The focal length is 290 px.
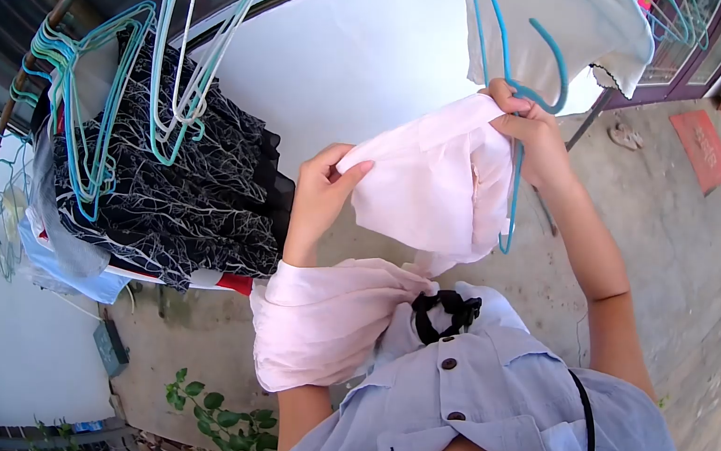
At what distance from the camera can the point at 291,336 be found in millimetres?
299

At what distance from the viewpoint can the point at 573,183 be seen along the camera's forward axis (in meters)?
0.20

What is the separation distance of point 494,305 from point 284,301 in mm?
350

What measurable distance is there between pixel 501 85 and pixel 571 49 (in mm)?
180

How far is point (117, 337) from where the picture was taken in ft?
5.24

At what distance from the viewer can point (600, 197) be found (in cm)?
117.6

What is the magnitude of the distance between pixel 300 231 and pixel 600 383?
32.4 centimetres

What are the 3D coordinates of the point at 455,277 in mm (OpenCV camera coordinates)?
(430, 236, 1249)

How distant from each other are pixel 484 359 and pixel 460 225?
5.90 inches

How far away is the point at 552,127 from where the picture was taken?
0.18 metres

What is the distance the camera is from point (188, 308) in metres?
1.63

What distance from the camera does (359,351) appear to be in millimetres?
371

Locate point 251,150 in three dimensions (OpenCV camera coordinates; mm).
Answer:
(-306, -207, 746)

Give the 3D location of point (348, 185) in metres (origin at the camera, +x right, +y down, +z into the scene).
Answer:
(-0.012, -0.040, 0.287)

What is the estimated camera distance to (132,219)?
332 millimetres

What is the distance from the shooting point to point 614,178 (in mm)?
1186
